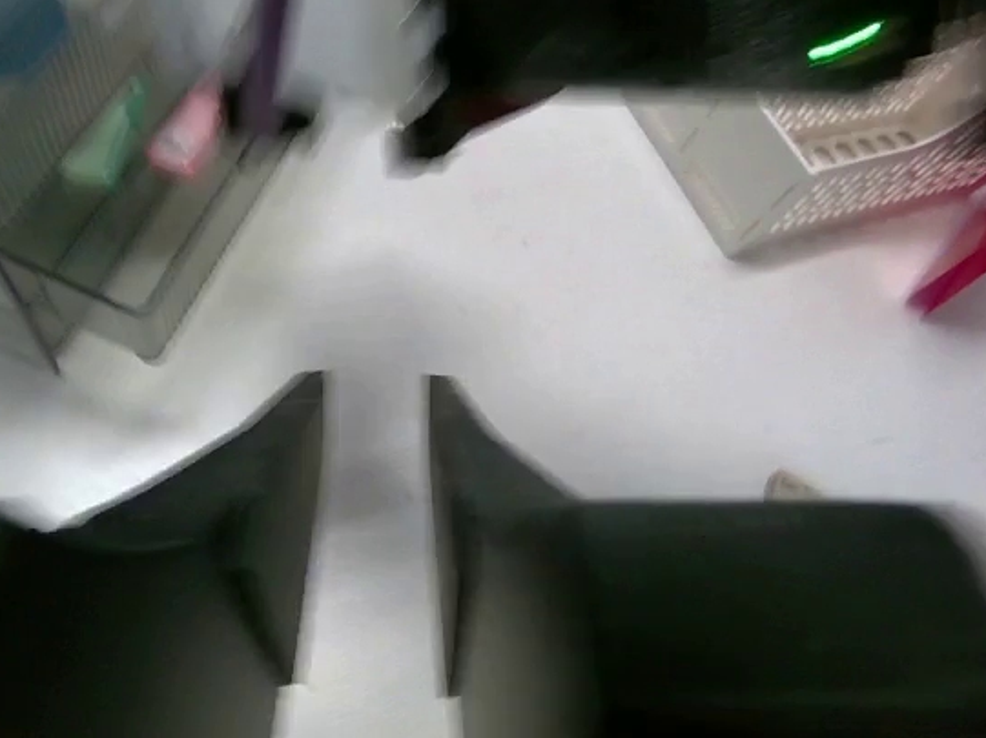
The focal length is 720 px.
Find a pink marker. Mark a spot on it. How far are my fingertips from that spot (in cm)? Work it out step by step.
Where the fingertips would meet: pixel (374, 390), depth ≈ 14.9 cm
Pink marker: pixel (181, 148), depth ≈ 36.8 cm
Forward = object depth - fingertip depth = 36.8 - 14.9 = 21.9 cm
Right of the fingertips ≈ -10.7 cm
Down from the fingertips ≈ -10.0 cm
Total distance = sqrt(forward^2 + right^2 + down^2) = sqrt(21.9^2 + (-10.7)^2 + (-10.0)^2) = 26.3 cm
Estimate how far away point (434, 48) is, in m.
0.191
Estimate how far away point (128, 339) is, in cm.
34.9
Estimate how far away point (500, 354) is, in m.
0.424
